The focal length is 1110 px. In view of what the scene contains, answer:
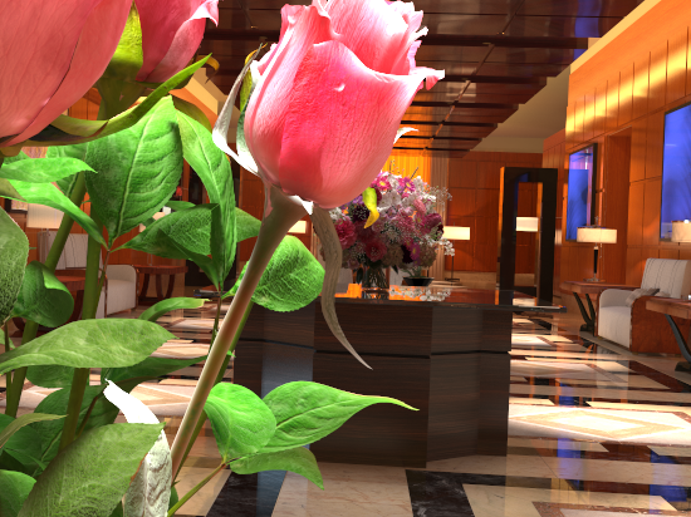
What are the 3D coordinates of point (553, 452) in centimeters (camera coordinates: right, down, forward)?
(101, 94, 554)

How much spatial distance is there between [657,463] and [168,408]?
2607 mm

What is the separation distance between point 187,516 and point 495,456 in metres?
1.93

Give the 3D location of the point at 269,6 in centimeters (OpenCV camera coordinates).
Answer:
(-75, -250, 1097)

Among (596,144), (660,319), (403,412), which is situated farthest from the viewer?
(596,144)

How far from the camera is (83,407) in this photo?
1.35ft

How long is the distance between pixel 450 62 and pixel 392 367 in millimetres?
9591

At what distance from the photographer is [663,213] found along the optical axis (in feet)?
41.5

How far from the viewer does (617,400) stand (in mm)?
7580

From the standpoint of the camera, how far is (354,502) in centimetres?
424

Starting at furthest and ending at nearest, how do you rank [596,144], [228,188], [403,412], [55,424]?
[596,144] → [403,412] → [55,424] → [228,188]

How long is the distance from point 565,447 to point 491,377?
0.66 meters

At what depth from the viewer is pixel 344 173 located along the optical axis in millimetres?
288

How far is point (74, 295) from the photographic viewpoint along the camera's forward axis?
35.6ft

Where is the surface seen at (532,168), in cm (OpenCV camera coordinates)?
(344, -167, 2095)

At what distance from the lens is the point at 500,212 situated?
21.2 metres

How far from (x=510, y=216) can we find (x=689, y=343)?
30.4ft

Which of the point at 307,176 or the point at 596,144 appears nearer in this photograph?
the point at 307,176

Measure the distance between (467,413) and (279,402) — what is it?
5.00 meters

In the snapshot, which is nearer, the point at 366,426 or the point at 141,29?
the point at 141,29

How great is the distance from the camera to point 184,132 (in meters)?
0.38

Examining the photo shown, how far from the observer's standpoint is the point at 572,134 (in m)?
18.7

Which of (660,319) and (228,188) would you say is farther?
(660,319)
